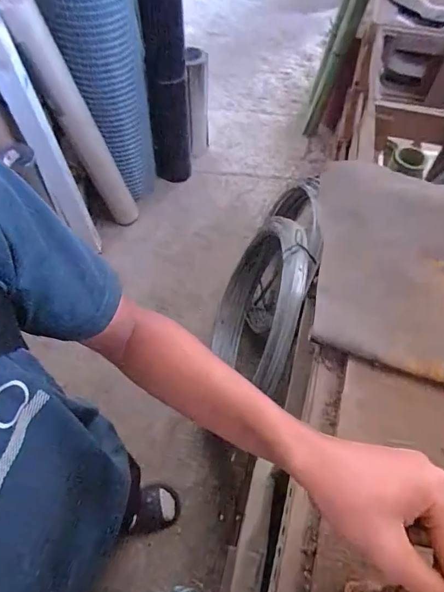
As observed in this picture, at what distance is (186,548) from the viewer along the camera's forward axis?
1.210 meters

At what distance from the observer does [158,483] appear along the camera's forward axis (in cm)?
132.7

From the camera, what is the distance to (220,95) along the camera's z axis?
8.316 feet

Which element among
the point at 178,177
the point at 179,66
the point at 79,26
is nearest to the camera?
the point at 79,26

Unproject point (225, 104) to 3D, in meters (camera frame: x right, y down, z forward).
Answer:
(0.024, -1.258, 2.508)

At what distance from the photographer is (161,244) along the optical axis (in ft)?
6.798

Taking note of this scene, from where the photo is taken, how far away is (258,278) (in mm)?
1404

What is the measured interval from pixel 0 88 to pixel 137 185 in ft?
2.780

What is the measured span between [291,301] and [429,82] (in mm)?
1258

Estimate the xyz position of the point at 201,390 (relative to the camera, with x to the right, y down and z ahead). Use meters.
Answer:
(-0.019, 0.085, 0.359)

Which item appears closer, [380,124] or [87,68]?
[380,124]

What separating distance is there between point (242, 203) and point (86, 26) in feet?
3.191

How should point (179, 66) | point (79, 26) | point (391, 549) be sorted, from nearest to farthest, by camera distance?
point (391, 549)
point (79, 26)
point (179, 66)

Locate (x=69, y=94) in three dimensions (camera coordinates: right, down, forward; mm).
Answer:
(-555, -736, 1406)

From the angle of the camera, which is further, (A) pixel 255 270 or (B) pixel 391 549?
(A) pixel 255 270

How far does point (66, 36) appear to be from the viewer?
132.8 cm

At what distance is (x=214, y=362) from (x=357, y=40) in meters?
2.236

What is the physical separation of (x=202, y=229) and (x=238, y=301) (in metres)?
0.669

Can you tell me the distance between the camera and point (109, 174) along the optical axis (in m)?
1.630

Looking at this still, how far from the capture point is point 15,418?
0.271m

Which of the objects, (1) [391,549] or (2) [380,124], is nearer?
(1) [391,549]

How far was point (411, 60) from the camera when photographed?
145.6 cm

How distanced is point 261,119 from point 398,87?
1001 millimetres
